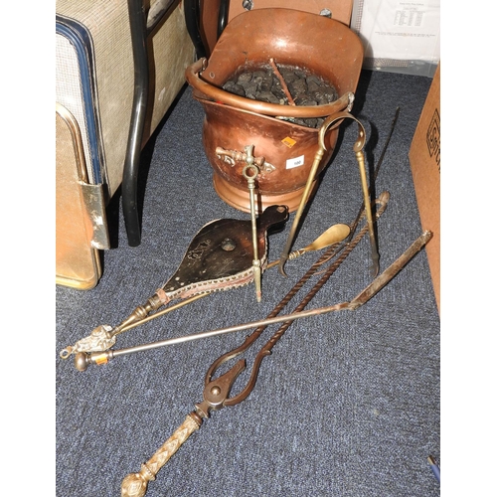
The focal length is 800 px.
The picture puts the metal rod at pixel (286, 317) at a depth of 1.30 metres.
